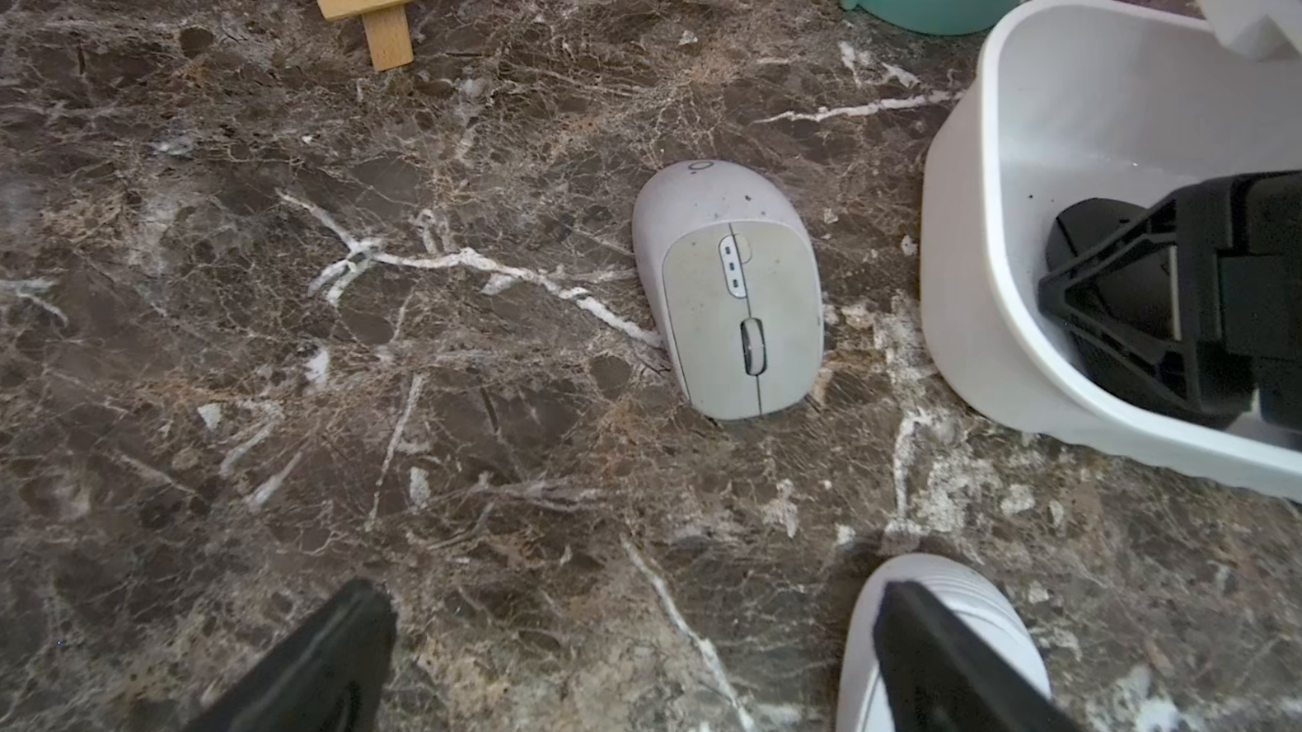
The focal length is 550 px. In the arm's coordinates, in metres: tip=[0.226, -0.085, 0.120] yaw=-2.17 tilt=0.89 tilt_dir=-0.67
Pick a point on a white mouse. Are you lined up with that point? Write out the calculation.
White mouse: pixel (725, 257)
Spot straight below the gripper: (606, 582)
Gap right in the picture ≈ 0.040 m
Gap up in the picture ≈ 0.100 m
Picture right, in the arm's axes = (cos(yaw), sin(yaw)) = (cos(-2.17), sin(-2.17)) = (-0.564, -0.826)
Picture up, in the arm's axes = (-sin(yaw), cos(yaw)) = (0.826, -0.564)
Move = gap right × picture right + gap up × picture up = 0.040 × (-0.564, -0.826) + 0.100 × (0.826, -0.564) = (0.060, -0.089) m
New position = tip + move = (0.226, -0.085) + (0.060, -0.089) = (0.286, -0.174) m
Distance to move = √(0.060² + (-0.089)²) = 0.107 m
Lined up (within 0.02 m)? 0.107 ≥ 0.02, so no
